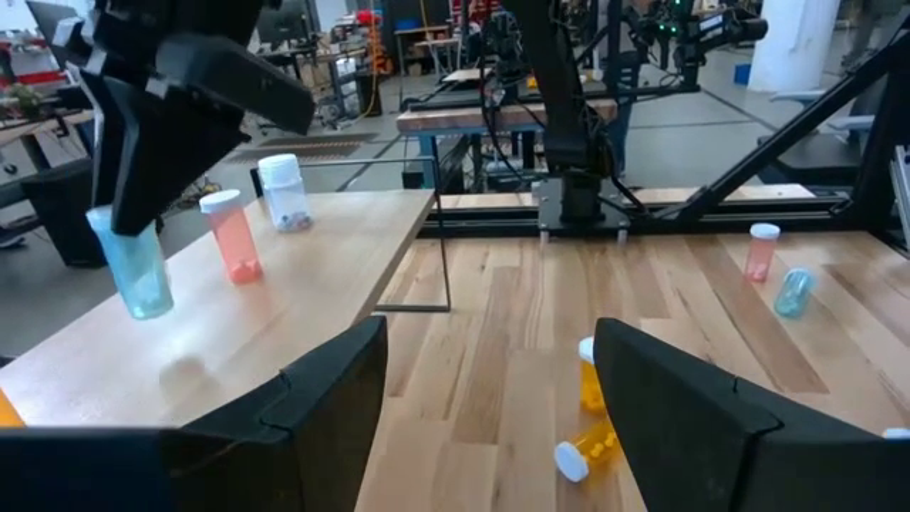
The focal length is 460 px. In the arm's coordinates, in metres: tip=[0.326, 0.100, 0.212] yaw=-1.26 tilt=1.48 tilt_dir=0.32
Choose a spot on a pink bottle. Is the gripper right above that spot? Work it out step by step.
Pink bottle: at (219, 205)
Spot straight below the gripper: below the image
Error right in the image: about -0.177 m
Error up in the image: about 0.209 m
Image right, in the arm's axes = (cos(yaw), sin(yaw)) = (cos(-1.26), sin(-1.26)) = (0.306, -0.952)
Image up, in the arm's axes = (-sin(yaw), cos(yaw)) = (0.952, 0.306)
Move = error right * image right + error up * image up = -0.177 * (0.306, -0.952) + 0.209 * (0.952, 0.306) = (0.145, 0.232) m
Target = tip + move = (0.326, 0.100) + (0.145, 0.232) = (0.471, 0.332) m
Distance to move = sqrt(0.145^2 + 0.232^2) = 0.274 m
Lined up (within 0.02 m)? 0.274 >= 0.02, so no
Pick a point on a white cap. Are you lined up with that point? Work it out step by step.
White cap: at (570, 460)
Spot straight below the gripper: below the image
Error right in the image: about 0.047 m
Error up in the image: about 0.143 m
Image right, in the arm's axes = (cos(yaw), sin(yaw)) = (cos(-1.26), sin(-1.26)) = (0.306, -0.952)
Image up, in the arm's axes = (-sin(yaw), cos(yaw)) = (0.952, 0.306)
Move = error right * image right + error up * image up = 0.047 * (0.306, -0.952) + 0.143 * (0.952, 0.306) = (0.151, -0.001) m
Target = tip + move = (0.326, 0.100) + (0.151, -0.001) = (0.477, 0.099) m
Distance to move = sqrt(0.151^2 + (-0.001)^2) = 0.151 m
Lined up (within 0.02 m)? 0.151 >= 0.02, so no
